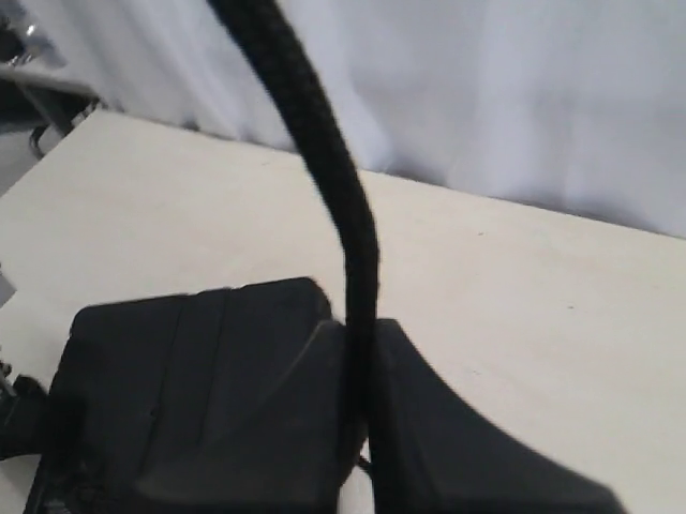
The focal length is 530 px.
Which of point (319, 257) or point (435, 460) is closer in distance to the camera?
point (435, 460)

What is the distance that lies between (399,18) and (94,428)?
38.7cm

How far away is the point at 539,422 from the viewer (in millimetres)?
376

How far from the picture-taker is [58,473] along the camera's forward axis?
0.39 m

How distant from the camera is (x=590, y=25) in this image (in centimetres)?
35.4

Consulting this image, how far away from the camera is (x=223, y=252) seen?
0.56 m

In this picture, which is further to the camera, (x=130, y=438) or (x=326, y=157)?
(x=130, y=438)

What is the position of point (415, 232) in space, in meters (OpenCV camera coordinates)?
(0.071, -0.003, 0.512)

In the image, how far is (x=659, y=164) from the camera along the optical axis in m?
0.41

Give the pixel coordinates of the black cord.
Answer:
(343, 214)

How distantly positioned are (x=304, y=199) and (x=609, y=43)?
1.061 feet

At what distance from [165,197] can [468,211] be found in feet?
1.17

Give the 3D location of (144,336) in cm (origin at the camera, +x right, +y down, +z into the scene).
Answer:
(-15.4, 7.9, 41.5)

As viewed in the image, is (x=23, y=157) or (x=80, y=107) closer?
(x=80, y=107)

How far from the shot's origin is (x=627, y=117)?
39.5 cm

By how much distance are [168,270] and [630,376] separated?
0.43 metres

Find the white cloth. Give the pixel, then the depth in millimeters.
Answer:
(482, 96), 445 millimeters

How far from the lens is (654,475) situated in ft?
1.11

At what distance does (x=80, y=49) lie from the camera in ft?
2.29
